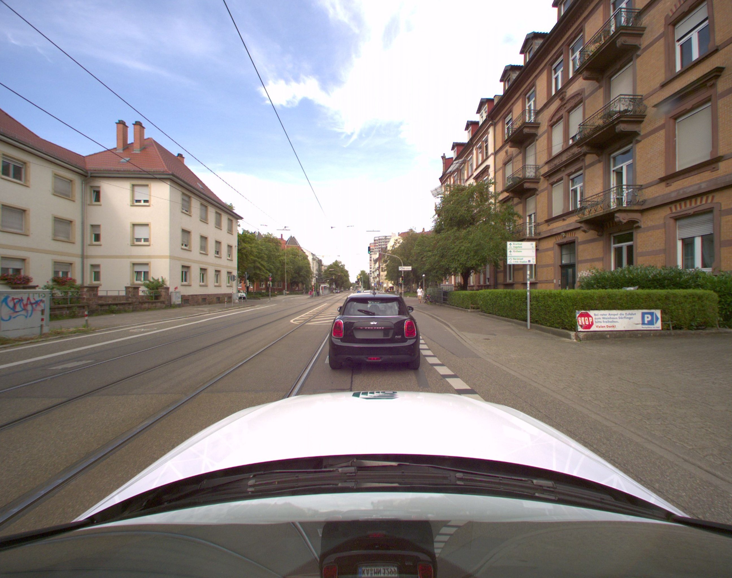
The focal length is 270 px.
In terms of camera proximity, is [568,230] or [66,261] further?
[66,261]

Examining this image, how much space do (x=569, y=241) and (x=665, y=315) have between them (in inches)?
335

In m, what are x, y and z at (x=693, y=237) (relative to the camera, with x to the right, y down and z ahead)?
(11.41, -1.73, 9.70)

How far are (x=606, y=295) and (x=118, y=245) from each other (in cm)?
2923

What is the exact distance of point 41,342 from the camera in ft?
26.8

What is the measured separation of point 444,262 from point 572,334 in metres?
10.7

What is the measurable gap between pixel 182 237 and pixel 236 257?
996cm

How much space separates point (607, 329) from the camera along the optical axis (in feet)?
24.7

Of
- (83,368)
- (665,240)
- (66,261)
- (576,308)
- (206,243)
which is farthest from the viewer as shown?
(206,243)

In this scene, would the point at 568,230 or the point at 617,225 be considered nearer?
the point at 617,225

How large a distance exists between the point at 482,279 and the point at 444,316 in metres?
13.3

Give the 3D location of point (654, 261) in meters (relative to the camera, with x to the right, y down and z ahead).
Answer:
(11.13, -1.00, 10.76)

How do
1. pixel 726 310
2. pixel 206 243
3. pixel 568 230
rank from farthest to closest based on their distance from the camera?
pixel 206 243 > pixel 568 230 > pixel 726 310

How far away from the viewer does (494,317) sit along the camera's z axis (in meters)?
12.4

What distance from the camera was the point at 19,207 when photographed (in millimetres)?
16607

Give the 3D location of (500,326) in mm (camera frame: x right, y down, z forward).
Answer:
(4798, 1429, 10157)

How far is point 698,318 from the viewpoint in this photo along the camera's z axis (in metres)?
7.69

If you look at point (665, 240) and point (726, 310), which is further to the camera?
point (665, 240)

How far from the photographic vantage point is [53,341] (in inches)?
324

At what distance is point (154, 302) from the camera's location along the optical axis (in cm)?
1964

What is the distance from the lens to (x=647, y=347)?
6461 millimetres

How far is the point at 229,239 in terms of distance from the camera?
31.2m

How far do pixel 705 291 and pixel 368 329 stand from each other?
9956mm
